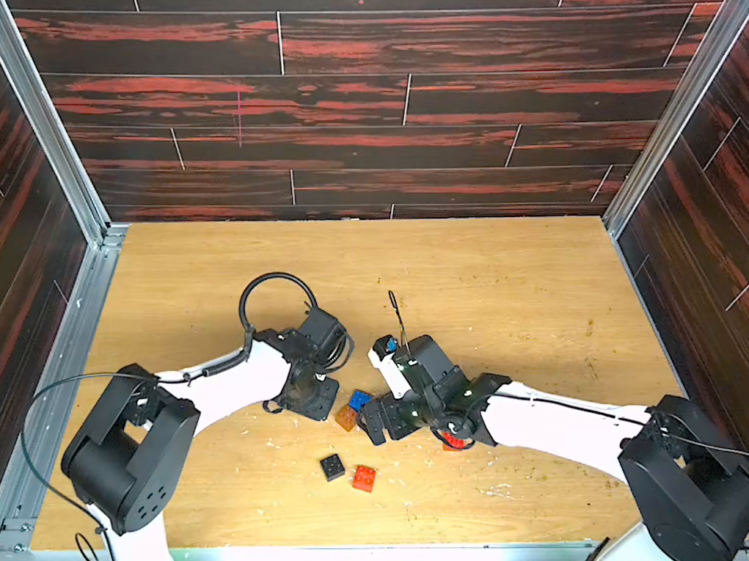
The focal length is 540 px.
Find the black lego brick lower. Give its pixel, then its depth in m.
(331, 466), 0.871 m
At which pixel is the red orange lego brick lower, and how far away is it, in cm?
(364, 479), 85.7 cm
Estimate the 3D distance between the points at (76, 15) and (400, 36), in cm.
53.1
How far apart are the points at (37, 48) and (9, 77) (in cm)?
7.3
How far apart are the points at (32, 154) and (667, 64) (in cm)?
116.8
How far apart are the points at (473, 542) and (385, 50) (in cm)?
80.9
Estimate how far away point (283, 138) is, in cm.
106.4
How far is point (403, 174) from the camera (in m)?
1.144
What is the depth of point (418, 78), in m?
0.958
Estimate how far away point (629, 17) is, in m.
0.877
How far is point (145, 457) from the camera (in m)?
0.475
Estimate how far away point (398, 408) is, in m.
0.799
